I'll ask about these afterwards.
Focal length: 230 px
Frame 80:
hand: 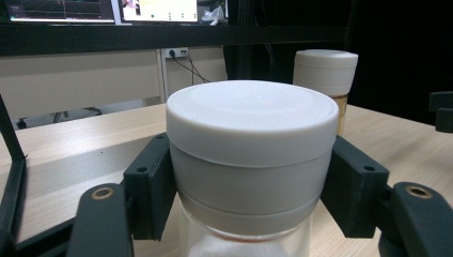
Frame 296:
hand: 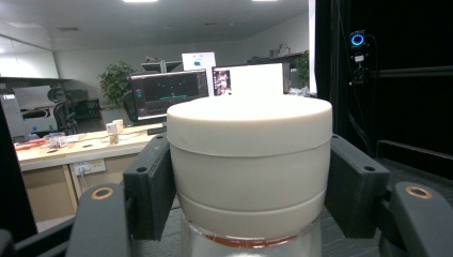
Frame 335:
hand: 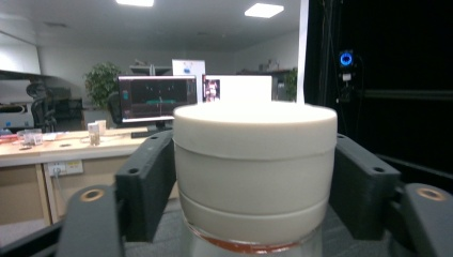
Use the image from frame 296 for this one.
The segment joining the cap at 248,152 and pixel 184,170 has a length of 2.2 centimeters.
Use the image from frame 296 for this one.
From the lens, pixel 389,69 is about 108.3 centimeters away.
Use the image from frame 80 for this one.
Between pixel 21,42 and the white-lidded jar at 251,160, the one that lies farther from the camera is pixel 21,42.
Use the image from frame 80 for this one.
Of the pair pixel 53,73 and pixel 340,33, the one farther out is pixel 53,73.
